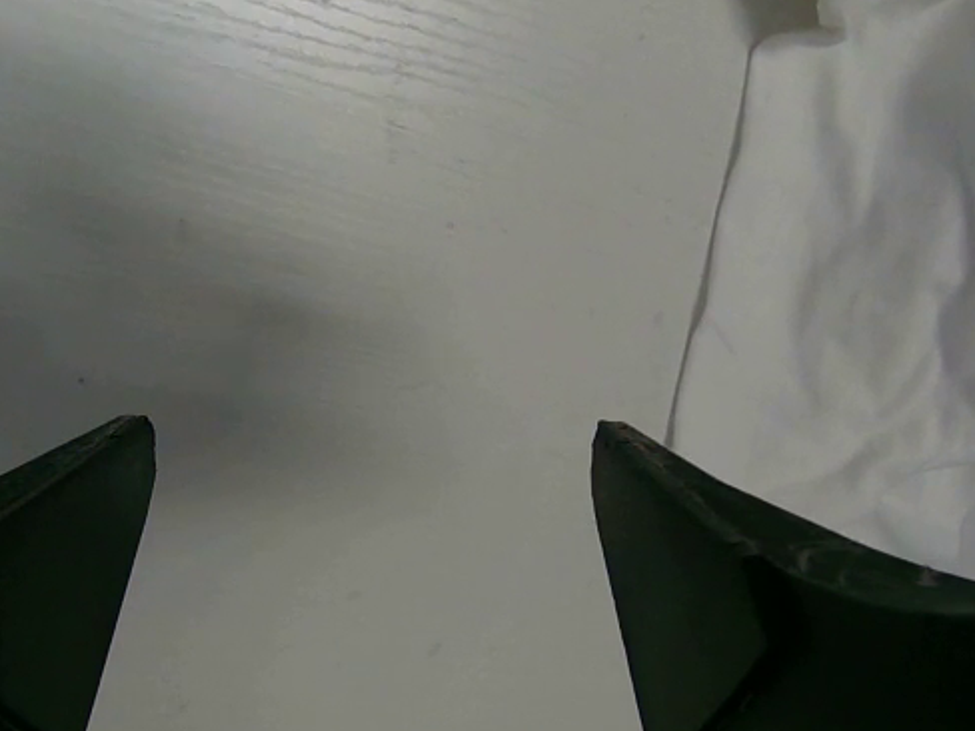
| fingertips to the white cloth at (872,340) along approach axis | 11.6 centimeters. |
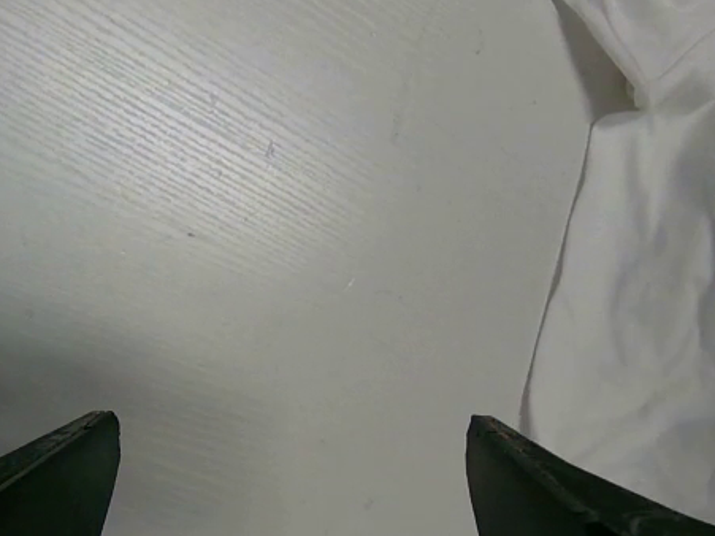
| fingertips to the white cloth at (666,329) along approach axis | 17.3 centimeters. |
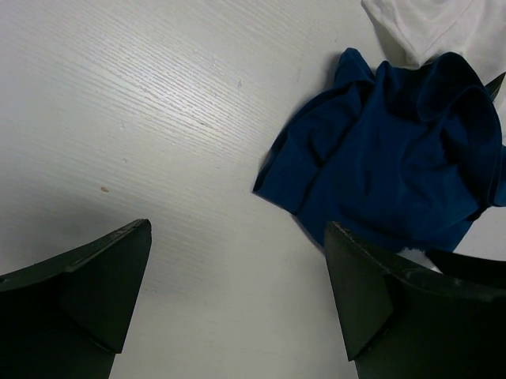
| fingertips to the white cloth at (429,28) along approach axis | 26.1 centimeters. |
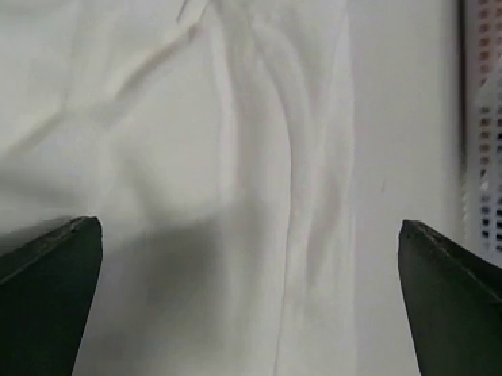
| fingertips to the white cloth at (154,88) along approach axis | 5.0 centimeters. |
